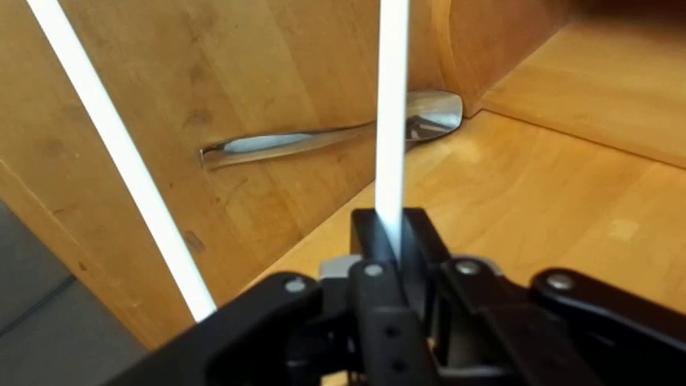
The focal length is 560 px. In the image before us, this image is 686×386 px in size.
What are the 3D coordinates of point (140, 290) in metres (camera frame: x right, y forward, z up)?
(-0.129, 0.348, -0.062)

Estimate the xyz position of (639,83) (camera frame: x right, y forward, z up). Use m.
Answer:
(0.199, 0.396, 0.074)

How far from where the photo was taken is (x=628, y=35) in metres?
0.44

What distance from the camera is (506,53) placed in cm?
44.7

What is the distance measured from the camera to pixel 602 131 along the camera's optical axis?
0.38 meters

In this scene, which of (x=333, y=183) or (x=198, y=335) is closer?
(x=198, y=335)

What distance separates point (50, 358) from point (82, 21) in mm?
1084

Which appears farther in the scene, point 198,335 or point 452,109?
point 452,109

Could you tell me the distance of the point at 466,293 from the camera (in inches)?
4.75

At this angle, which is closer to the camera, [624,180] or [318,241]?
[624,180]

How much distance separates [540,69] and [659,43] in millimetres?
78

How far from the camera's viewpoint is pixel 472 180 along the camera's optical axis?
1.302 ft

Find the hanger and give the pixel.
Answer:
(393, 49)

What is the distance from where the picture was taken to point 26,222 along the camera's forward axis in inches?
11.55

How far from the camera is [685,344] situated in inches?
4.17

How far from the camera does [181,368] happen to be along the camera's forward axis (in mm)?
93

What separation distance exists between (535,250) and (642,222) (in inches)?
2.25

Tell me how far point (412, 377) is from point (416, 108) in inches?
13.52
